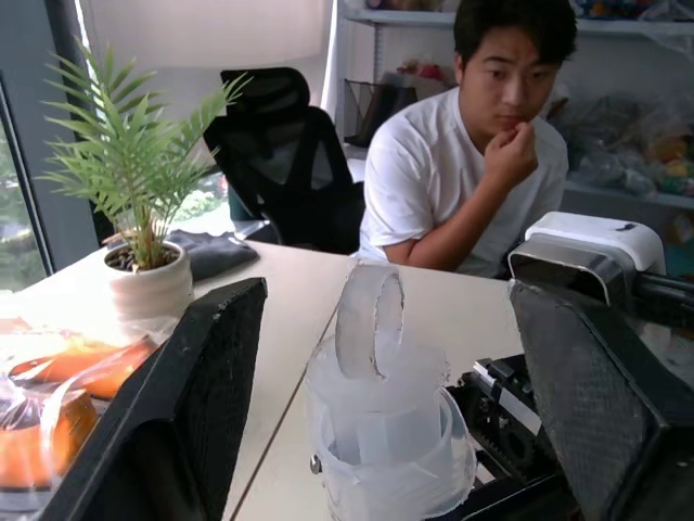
Camera-to-surface at <484, 198> range, in inches? Answer: 30.5 inches
In this picture, how far from the camera is the surface at <398, 219>, in inches? Answer: 33.7 inches
Which is farther away in this picture, the surface at <154, 121> or the person? Answer: the person
